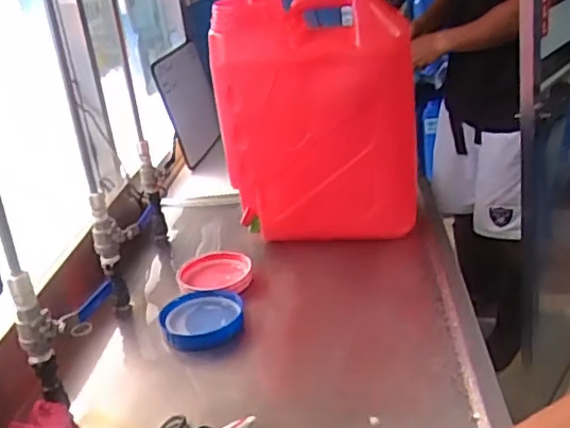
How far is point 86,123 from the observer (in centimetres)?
123.2

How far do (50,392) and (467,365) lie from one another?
0.506 m

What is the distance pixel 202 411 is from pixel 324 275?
34.6 centimetres

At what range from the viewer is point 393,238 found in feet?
3.676

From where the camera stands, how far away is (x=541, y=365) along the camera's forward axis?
213.8 centimetres

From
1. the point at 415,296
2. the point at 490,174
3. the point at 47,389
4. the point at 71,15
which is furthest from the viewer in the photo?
the point at 490,174

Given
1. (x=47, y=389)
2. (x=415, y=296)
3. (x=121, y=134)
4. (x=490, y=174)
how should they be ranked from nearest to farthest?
(x=47, y=389) → (x=415, y=296) → (x=121, y=134) → (x=490, y=174)

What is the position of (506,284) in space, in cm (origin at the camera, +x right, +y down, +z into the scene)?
(60.5, 19.1, 175.3)

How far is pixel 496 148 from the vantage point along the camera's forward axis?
1.723 m

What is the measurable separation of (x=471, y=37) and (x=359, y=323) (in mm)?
1011

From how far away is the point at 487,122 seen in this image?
6.028 feet

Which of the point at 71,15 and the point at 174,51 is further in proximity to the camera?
the point at 174,51

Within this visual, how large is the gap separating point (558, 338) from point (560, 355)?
57mm

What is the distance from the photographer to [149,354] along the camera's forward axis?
1026mm

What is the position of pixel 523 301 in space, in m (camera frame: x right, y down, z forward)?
(0.682, 0.248, 1.838)

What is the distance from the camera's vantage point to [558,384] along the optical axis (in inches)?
83.81

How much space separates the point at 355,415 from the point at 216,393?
17.6 centimetres

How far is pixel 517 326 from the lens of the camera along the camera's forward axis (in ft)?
6.235

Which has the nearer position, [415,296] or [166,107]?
[415,296]

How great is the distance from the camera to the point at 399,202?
3.612 ft

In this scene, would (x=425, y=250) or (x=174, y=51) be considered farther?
(x=174, y=51)

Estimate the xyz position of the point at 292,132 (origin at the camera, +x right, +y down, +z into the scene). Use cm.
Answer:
(1.2, -13.1, 102.0)

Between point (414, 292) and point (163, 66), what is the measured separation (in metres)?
0.934
